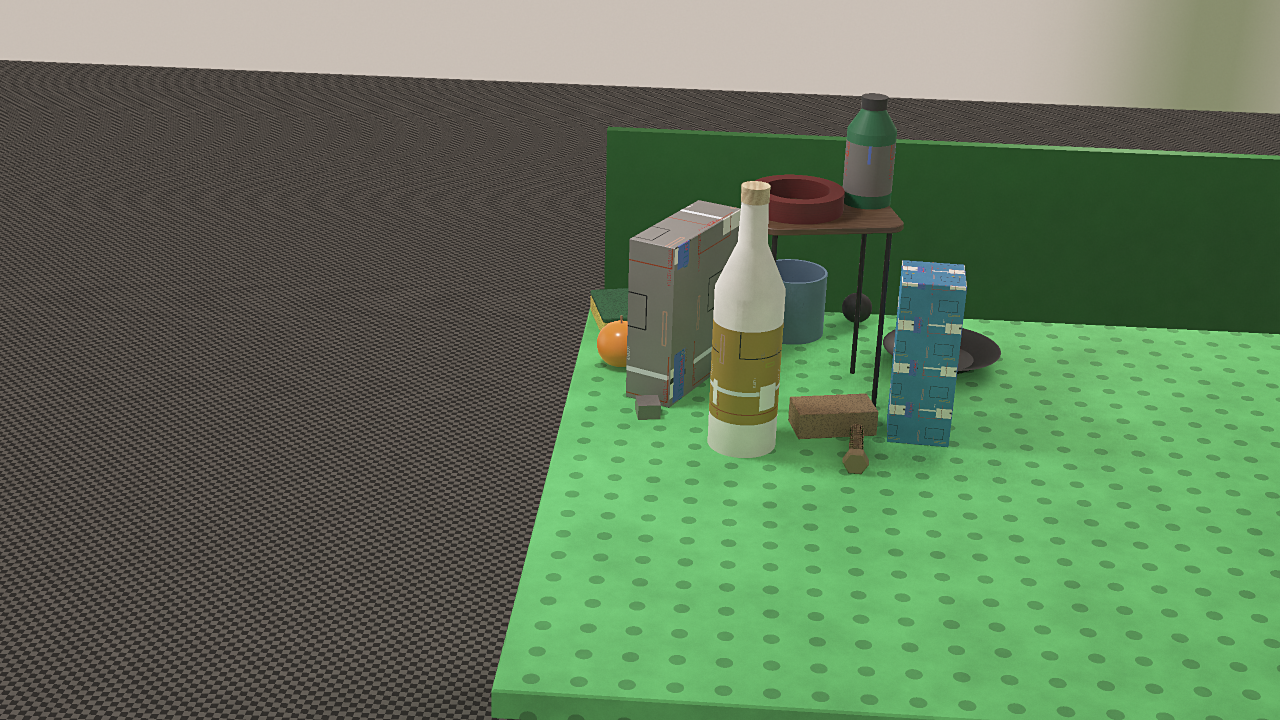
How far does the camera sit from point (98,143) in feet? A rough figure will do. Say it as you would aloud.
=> Eighteen feet
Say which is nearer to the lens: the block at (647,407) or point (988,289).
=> The block at (647,407)
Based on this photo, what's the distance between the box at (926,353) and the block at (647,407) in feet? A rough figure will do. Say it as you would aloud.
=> One foot
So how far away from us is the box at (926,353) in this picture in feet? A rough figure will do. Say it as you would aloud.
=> Six feet
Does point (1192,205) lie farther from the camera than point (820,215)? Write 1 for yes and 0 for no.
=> 1
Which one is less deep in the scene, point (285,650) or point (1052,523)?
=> Point (1052,523)
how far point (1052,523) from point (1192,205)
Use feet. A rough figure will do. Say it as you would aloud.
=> Three feet
